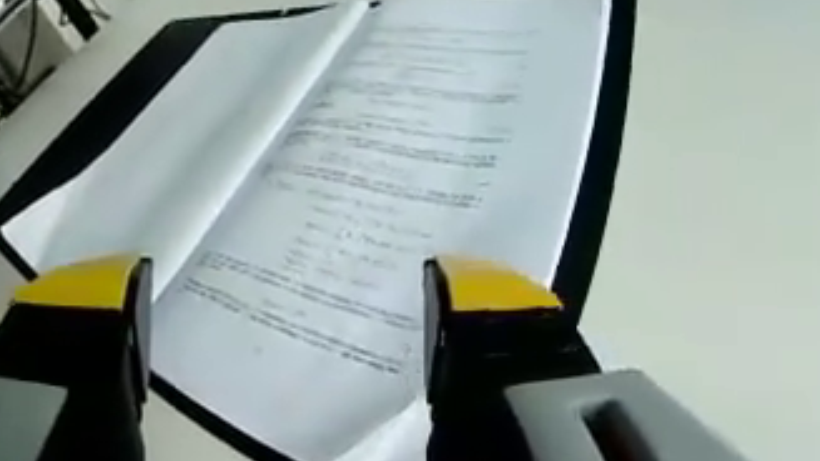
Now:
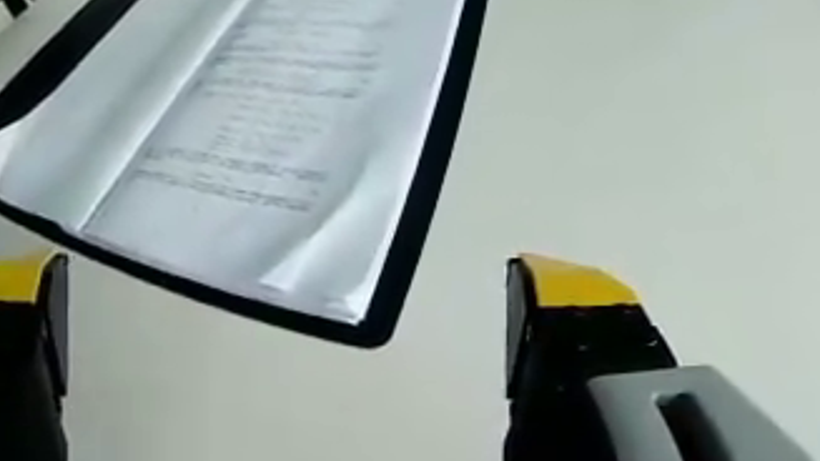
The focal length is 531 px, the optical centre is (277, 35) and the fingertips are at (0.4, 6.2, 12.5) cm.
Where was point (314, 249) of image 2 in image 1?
[404, 426]
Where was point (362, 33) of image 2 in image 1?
[478, 109]
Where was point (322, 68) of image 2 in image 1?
[427, 160]
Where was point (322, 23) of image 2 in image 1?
[426, 93]
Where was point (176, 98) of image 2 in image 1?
[249, 175]
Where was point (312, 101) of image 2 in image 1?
[412, 210]
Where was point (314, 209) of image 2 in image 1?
[405, 371]
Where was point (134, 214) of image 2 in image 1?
[188, 340]
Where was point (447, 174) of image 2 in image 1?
[591, 291]
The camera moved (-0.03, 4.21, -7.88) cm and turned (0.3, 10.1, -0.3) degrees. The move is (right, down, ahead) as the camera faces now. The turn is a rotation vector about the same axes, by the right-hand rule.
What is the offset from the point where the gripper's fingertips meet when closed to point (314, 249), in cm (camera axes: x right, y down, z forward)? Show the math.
Same point in image 1: (404, 426)
Lens distortion: too large to triangulate
Depth by eye ≈ 22.6 cm
Right of the camera ≈ 1.7 cm
Down from the camera ≈ 9.7 cm
From the fingertips = (right, down, depth) - fingertips = (1.7, 9.7, 22.6) - (0.4, 6.2, 12.5) = (1.3, 3.5, 10.1) cm
Between the fingers? no
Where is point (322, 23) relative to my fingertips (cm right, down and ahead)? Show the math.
Same point in image 1: (426, 93)
Lens distortion: small
Corrected for the turn = (426, 93) rotated by (-0.3, -10.1, 0.3) degrees = (329, 94)
Parallax in y = 94 - 23 = 71 px
Pixels from centre = 94 - 35 = 59 px
Depth = (focal length · move down - pixels from centre · move ahead) / parallax = (531 · 4.21 - 59 · (-7.88)) / 71 = (2235.51 - (-464.92)) / 71 = 2700.43 / 71 = 38.0 cm
Right of the camera = (x - centre x) · depth / focal length = (322 - 277) · 38.0 / 531 = 3.2 cm
Down from the camera = (y - centre y) · depth / focal length = (23 - 35) · 38.0 / 531 = -0.9 cm
From the fingertips = (right, down, depth) - fingertips = (3.2, -0.9, 38.0) - (0.4, 6.2, 12.5) = (2.8, -7.1, 25.5) cm
Between the fingers? no
